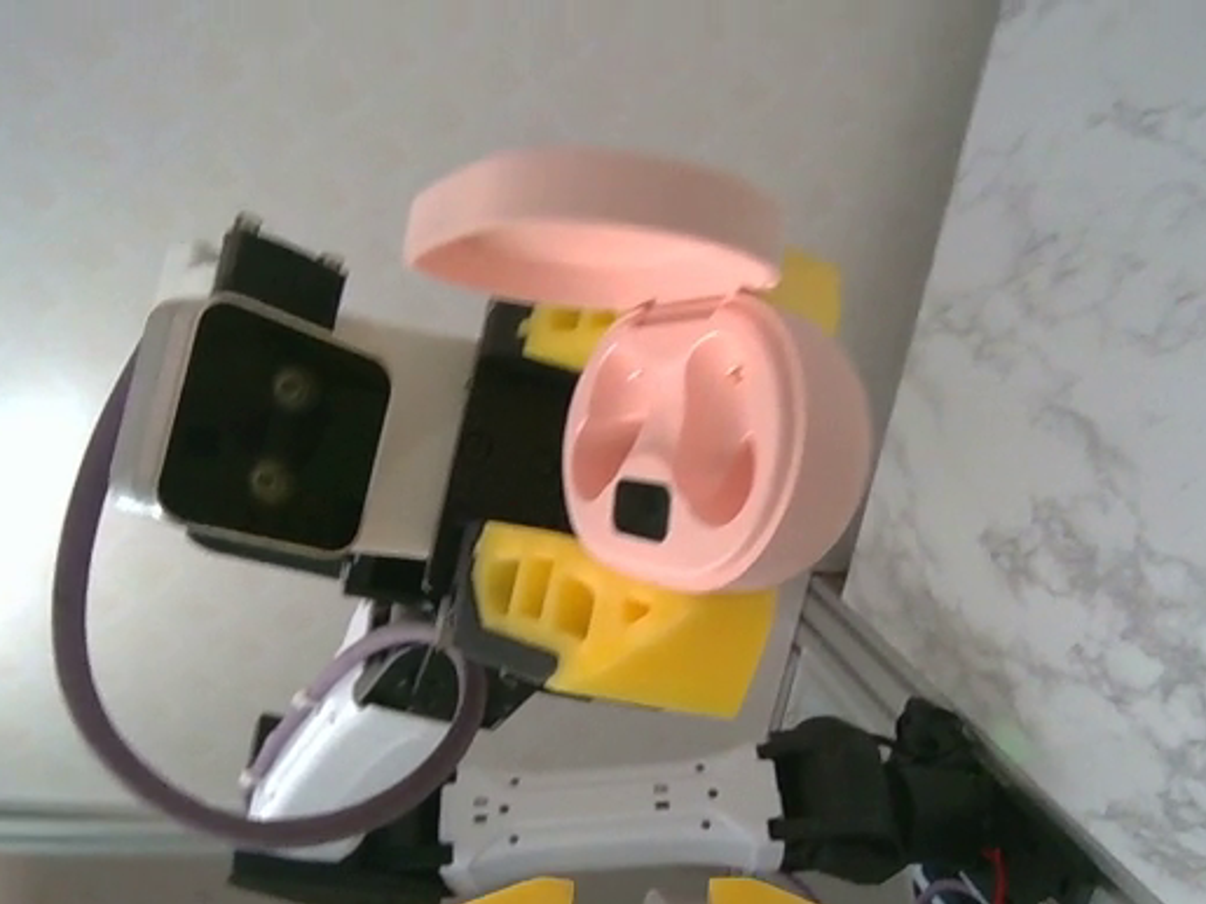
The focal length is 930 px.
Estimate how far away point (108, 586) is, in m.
0.722
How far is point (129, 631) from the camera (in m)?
0.740
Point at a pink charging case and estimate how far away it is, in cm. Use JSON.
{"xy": [720, 434], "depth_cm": 12.7}
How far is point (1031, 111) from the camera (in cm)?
60.8
